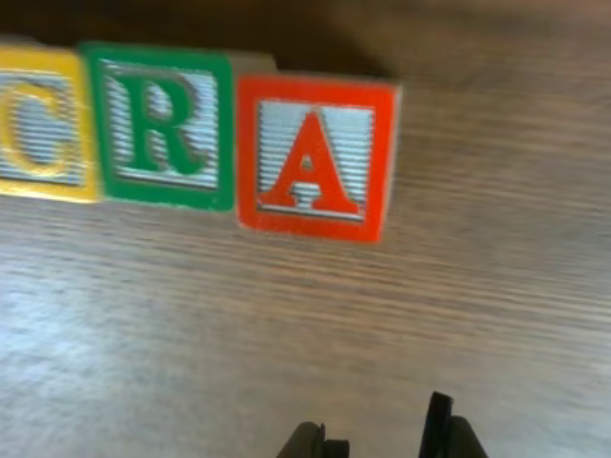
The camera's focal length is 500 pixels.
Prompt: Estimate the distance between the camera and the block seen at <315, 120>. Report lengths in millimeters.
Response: 96 mm

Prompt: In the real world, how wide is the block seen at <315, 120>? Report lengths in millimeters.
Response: 32 mm

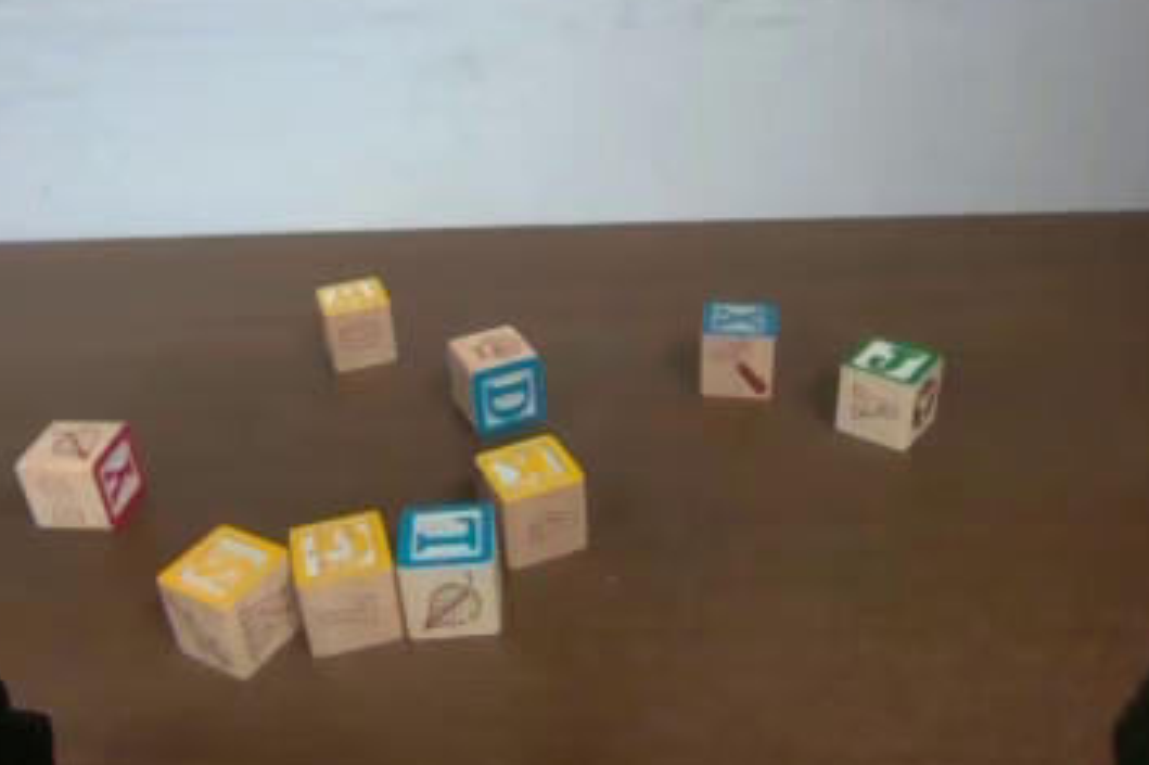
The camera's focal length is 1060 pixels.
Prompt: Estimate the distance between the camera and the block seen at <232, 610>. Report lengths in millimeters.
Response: 321 mm

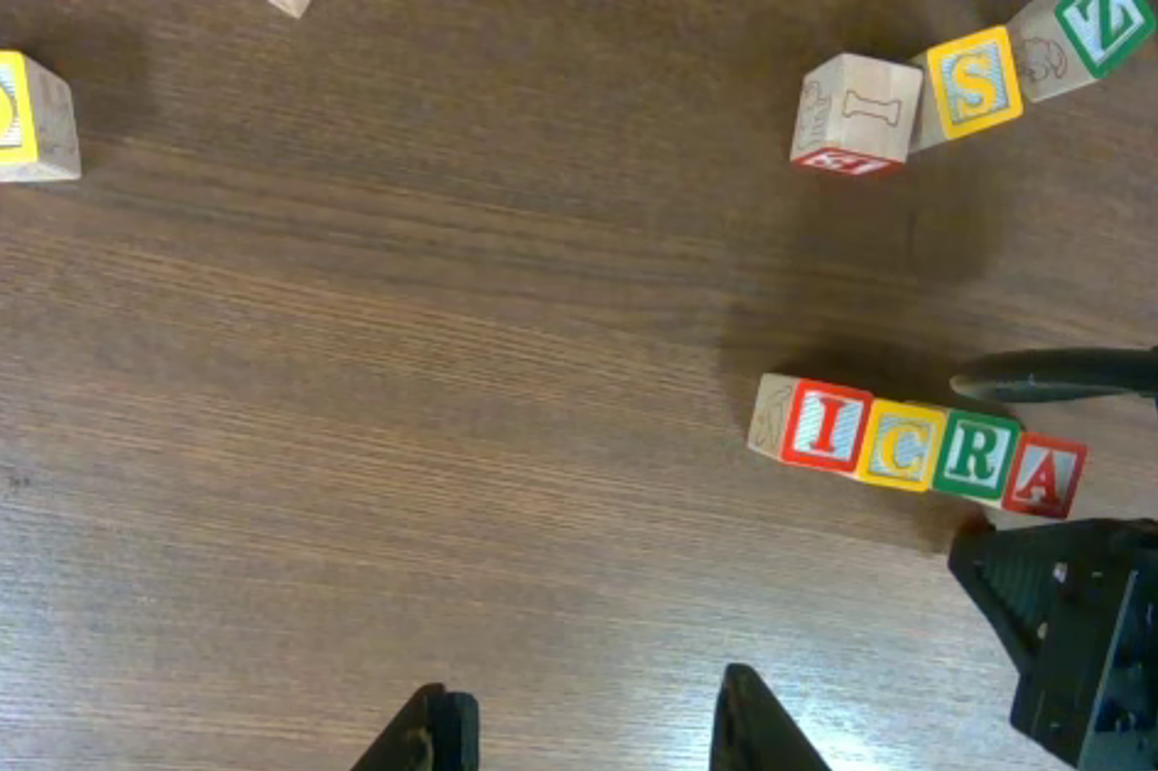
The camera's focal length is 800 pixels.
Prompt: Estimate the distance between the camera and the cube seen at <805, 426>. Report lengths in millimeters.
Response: 277 mm

